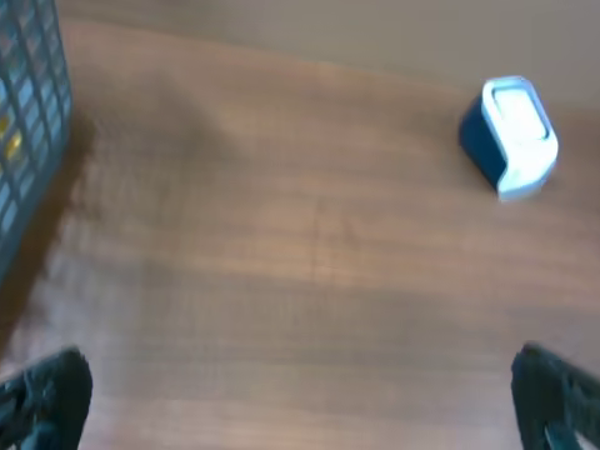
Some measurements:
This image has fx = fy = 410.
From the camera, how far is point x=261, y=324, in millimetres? 376 millimetres
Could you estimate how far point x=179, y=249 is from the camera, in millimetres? 402 millimetres
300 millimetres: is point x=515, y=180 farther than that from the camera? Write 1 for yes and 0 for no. 1
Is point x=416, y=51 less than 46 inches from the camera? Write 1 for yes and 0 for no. 1
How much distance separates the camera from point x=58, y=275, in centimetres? 36.6 centimetres
